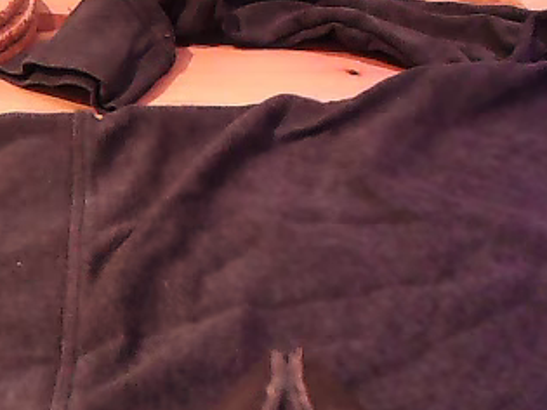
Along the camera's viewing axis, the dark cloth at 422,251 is 356 millimetres out.
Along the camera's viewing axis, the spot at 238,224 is 354 millimetres out.
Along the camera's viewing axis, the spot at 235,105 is 446 millimetres out.
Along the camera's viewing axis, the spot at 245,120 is 410 millimetres out.
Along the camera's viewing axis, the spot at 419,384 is 295 millimetres out.
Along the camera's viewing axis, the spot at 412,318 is 322 millimetres out.
